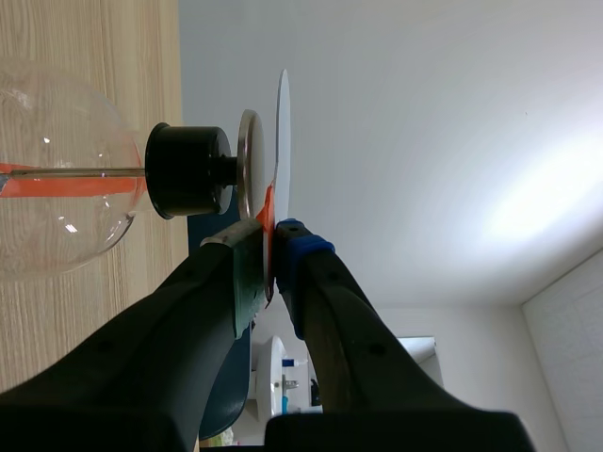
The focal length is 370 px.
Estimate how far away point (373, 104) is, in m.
1.13
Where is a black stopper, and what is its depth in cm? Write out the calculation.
Position in the image: (189, 164)
Edge pixels: (190, 127), (190, 214)
Apparent size = 214 − 127 = 87 px
Real size ≈ 3.5 cm
Distance = focal length × real size ÷ apparent size = 370 × 3.5 ÷ 87 = 14.9 cm
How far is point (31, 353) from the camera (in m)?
0.23
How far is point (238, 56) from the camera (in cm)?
96.9
